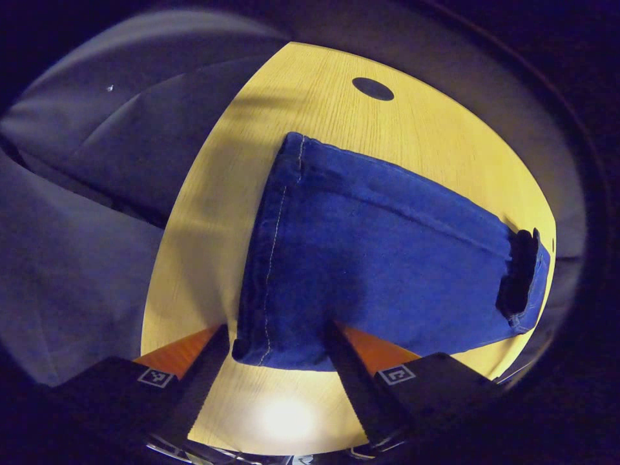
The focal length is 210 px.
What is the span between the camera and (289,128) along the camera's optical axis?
0.565ft

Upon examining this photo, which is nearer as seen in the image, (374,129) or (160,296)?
(160,296)

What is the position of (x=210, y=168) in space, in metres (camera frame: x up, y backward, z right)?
(0.064, -0.153, -0.083)

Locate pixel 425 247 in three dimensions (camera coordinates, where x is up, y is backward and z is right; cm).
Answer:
(-1.5, -17.3, 11.0)

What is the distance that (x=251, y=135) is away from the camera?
6.47 inches

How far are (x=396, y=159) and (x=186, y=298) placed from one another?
244 mm

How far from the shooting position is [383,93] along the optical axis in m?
0.203

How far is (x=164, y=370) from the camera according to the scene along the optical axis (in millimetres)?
60

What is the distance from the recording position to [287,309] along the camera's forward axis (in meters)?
0.144

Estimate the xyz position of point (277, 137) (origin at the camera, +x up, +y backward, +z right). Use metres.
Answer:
(0.098, -0.169, -0.026)

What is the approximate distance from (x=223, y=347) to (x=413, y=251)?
183mm

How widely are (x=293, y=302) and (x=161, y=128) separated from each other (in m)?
0.348

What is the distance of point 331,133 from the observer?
17.9cm

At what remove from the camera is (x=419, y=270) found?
0.167 meters

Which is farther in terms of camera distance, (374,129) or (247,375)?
(374,129)

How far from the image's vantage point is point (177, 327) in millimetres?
129

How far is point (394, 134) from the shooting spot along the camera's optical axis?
0.638ft

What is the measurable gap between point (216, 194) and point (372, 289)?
6.07 inches

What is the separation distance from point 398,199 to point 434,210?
0.046 metres

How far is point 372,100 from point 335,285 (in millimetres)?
241
